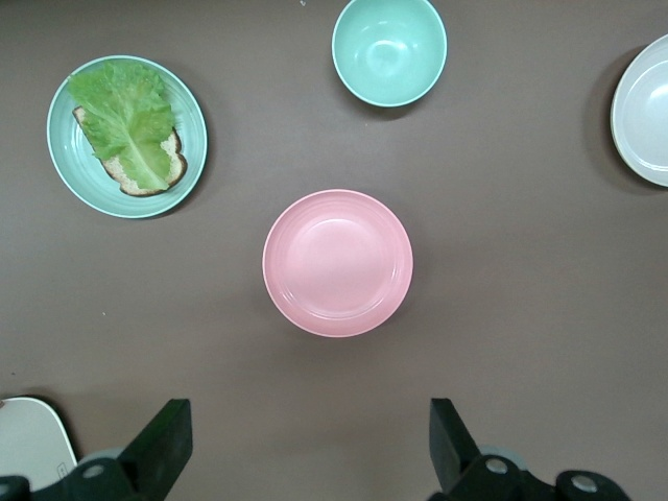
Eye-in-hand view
Give the depth of pixel (203, 26) relative to the camera.
(1) 51.0cm
(2) 31.3cm
(3) 83.1cm
(4) 19.2cm
1
please estimate depth for pixel (520, 400)
(1) 14.7cm
(2) 29.4cm
(3) 58.9cm
(4) 7.3cm
3
Give me the direct distance from pixel (374, 112) to pixel (573, 331).
(1) 9.8cm
(2) 41.8cm
(3) 20.3cm
2
Judging from the image, how far is pixel (203, 26) from pixel (7, 146)?
(1) 48.4cm
(2) 77.7cm
(3) 30.1cm
3
Q: distance between pixel (332, 349) and pixel (397, 411)?
(1) 29.6cm
(2) 13.5cm
2
Give me the range from the camera to pixel (397, 411).
(1) 58.9cm
(2) 191.7cm
(3) 346.0cm
(4) 106.3cm
1
